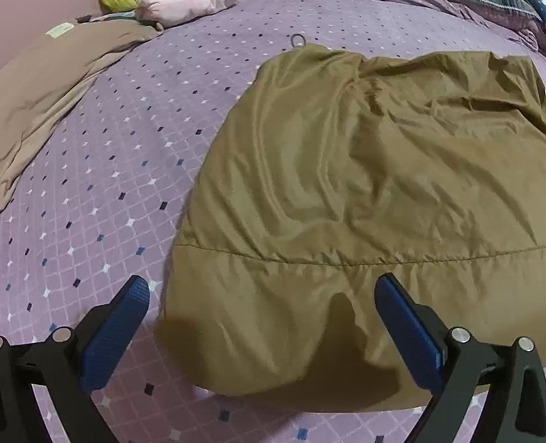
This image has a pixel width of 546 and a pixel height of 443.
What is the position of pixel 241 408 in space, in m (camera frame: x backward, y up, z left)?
(-0.141, -0.118, 0.018)

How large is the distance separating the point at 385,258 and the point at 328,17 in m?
0.63

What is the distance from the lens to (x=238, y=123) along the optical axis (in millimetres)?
177

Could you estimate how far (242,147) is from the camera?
168 millimetres

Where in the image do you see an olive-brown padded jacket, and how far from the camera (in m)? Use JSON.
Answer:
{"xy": [385, 193], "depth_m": 0.145}

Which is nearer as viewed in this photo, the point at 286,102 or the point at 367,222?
the point at 367,222

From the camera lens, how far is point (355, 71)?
20.3 centimetres

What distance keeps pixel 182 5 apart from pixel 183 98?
0.41 metres

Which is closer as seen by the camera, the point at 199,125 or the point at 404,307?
the point at 404,307

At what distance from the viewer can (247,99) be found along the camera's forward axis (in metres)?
0.18

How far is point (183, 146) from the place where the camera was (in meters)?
0.27

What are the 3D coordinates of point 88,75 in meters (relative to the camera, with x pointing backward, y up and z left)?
(-0.380, 0.275, 0.355)

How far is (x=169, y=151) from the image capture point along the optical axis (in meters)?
0.26

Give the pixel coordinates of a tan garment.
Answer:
(20, 126)

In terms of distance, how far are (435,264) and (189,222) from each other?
5.60 inches

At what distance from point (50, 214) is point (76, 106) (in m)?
0.25

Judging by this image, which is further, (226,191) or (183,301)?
(226,191)

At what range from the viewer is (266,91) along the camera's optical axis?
185mm

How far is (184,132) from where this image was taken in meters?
0.28
